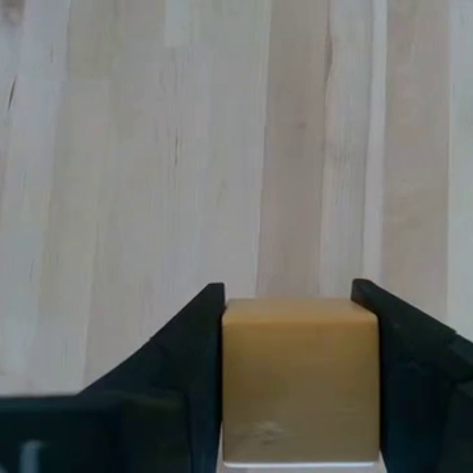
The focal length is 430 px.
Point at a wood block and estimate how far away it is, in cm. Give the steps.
Pixel: (298, 375)
Opposite edges: (222, 384), (379, 384)
Span in the image = 379 - 222 = 157 px
Actual span: about 3.1 cm
Distance = focal length * actual span / span in the image = 430 * 3.1 / 157 = 8.5 cm
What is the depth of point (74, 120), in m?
0.381
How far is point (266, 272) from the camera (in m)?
0.336
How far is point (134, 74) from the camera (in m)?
0.376
